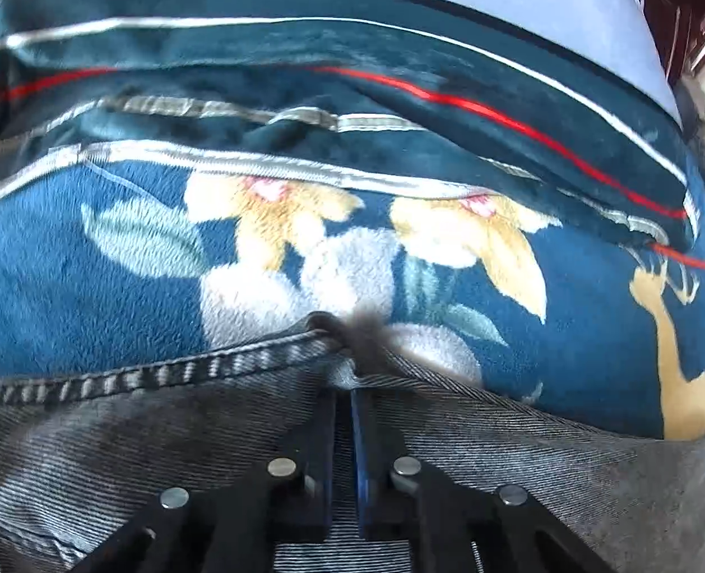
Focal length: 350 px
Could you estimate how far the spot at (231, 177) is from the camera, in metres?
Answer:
The z-distance from the camera to the spot at (231, 177) is 0.131 m.
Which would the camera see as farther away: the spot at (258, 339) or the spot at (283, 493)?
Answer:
From the camera's viewpoint, the farther of the spot at (258, 339) and the spot at (283, 493) is the spot at (258, 339).
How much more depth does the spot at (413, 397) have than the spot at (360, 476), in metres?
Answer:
How much farther the spot at (413, 397) is than the spot at (360, 476) from the camera: 0.033 m.
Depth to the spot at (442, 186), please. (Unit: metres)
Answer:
The range from the camera to the spot at (442, 186) is 0.154 m.
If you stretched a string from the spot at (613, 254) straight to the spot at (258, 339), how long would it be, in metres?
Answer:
The distance from the spot at (613, 254) to the spot at (258, 339) is 0.211 m.
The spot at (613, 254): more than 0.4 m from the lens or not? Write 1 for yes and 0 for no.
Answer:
0
